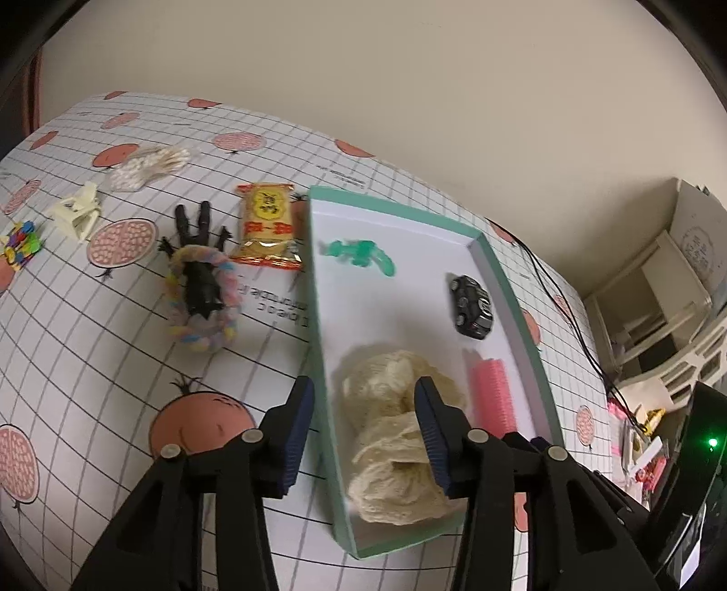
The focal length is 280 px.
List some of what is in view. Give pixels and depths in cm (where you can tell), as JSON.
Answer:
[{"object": "pink comb-like clip", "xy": [493, 396], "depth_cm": 21.0}, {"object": "colourful toy", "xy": [20, 239]}, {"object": "green-rimmed white tray", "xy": [409, 303], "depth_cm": 24.9}, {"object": "green toy", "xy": [359, 252], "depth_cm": 24.0}, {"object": "cream lace scrunchie", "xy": [395, 437]}, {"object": "black toy car", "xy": [472, 300], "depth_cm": 25.2}]

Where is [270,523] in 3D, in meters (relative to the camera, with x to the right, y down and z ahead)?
(-0.053, 0.123, 0.122)

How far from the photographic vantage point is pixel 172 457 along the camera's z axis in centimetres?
6.0

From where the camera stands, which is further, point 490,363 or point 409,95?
point 409,95

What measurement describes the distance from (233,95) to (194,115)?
8.0 cm

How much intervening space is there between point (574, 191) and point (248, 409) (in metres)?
0.602

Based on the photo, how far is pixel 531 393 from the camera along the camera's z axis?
24.8 cm

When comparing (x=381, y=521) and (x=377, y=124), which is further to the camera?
(x=377, y=124)

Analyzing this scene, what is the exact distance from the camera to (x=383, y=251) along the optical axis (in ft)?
0.894

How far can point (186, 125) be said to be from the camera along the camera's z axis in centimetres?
27.8

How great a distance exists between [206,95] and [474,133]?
475 millimetres

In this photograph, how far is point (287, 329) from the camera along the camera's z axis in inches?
7.64

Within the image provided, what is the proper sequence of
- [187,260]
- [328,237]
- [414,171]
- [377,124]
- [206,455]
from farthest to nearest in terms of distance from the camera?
[414,171] → [377,124] → [328,237] → [187,260] → [206,455]

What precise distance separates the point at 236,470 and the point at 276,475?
0.040ft

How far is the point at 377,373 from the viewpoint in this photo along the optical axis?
0.560ft

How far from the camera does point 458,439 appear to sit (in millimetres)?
76

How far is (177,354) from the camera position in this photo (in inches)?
5.97

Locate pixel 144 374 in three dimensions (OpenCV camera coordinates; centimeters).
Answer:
(-13.8, 3.9, 13.5)
